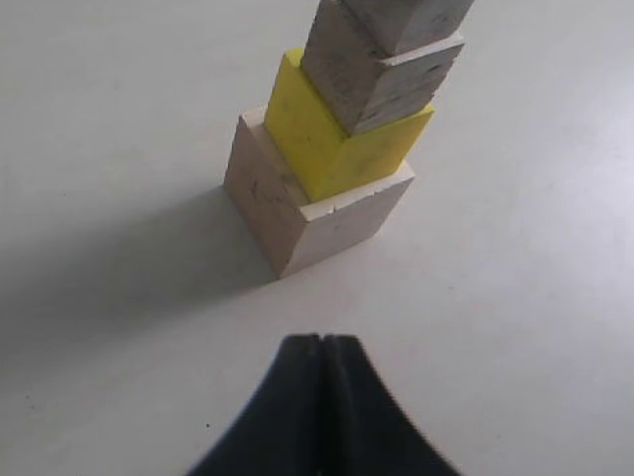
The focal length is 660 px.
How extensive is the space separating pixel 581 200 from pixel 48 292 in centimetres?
39.7

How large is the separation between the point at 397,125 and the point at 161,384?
0.197 m

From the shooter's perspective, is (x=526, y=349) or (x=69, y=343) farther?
(x=526, y=349)

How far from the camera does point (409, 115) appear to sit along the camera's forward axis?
0.334 metres

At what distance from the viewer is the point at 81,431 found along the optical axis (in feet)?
1.184

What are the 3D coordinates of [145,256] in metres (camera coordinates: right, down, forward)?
(-0.107, 0.012, 0.415)

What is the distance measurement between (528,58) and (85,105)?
38.5 cm

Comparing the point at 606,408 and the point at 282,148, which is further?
the point at 606,408

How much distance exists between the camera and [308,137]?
0.345 metres

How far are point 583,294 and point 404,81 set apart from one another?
266 mm

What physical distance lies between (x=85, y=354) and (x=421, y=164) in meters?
0.275

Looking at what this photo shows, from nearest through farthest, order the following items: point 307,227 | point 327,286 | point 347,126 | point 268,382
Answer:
point 268,382 → point 347,126 → point 307,227 → point 327,286

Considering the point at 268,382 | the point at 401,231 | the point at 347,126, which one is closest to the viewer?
the point at 268,382

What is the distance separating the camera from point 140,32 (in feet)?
1.633

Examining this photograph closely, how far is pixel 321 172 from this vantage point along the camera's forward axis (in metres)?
0.346

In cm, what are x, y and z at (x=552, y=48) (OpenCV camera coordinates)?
(21.9, -17.5, 60.7)

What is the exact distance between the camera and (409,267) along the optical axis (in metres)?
0.459

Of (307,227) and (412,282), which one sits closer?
(307,227)

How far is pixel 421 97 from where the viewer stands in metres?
0.322

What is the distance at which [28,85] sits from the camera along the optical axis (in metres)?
0.453

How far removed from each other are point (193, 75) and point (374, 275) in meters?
0.202

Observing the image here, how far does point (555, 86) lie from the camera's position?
0.583m

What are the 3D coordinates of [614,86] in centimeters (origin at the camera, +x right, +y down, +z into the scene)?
(27.3, -13.9, 60.3)
